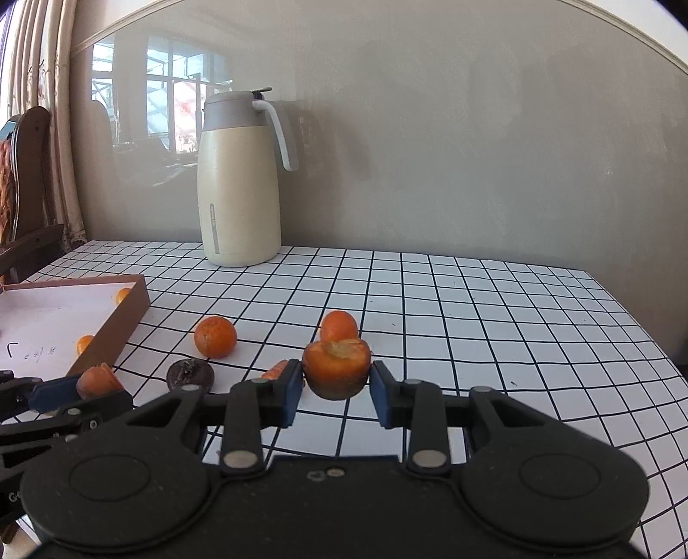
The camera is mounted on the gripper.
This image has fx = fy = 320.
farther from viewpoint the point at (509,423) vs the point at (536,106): The point at (536,106)
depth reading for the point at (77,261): 0.53 m
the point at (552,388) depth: 0.25 m
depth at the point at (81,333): 0.31 m
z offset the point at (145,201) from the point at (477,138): 0.16 m
